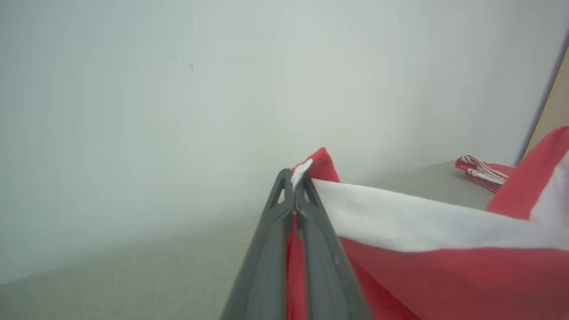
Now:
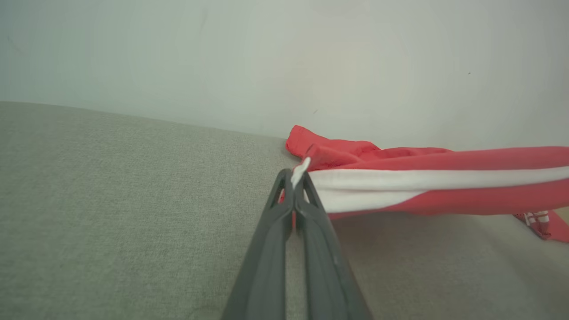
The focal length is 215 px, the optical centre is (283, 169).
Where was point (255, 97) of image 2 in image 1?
[224, 179]
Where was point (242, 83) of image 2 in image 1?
[208, 173]
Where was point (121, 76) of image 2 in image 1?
[90, 209]
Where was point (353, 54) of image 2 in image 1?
[300, 111]
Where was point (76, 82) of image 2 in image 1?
[48, 229]
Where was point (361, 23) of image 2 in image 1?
[296, 85]
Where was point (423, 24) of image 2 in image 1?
[351, 65]
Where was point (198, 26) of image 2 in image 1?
[150, 141]
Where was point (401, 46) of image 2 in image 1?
[339, 89]
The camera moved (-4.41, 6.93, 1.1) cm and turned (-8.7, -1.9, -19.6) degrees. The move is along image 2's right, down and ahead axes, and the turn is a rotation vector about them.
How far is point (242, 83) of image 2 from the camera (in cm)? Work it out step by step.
Match in image 1: (208, 173)
Lens distortion: small
With the camera's turn undone = (208, 173) rotated by (8.7, 1.9, 19.6) degrees = (223, 116)
Disparity in y = 116 - 83 = 33 px
Pixels from centre = 116 - 169 = -53 px
Depth = (focal length · move down - pixels from centre · move ahead) / disparity = (215 · 6.93 - (-53) · 1.1) / 33 = (1489.95 - (-58.3)) / 33 = 1548.25 / 33 = 46.9 cm
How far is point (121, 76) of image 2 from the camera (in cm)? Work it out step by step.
Match in image 1: (90, 209)
Lens distortion: too large to triangulate
Estimated depth ≈ 41.3 cm
